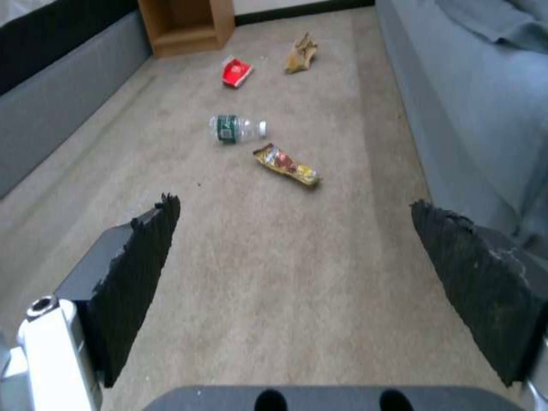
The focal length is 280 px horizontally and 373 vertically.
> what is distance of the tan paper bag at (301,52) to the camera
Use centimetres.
The camera is 113.9 centimetres from the tan paper bag at (301,52).
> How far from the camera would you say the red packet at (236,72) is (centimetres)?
113.5 centimetres, roughly.
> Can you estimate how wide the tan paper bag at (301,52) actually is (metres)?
Around 0.092 metres across.
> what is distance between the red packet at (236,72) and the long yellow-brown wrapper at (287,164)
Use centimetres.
Somewhere around 55.8 centimetres.
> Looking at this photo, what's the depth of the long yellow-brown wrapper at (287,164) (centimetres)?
It's roughly 72.7 centimetres from the lens.
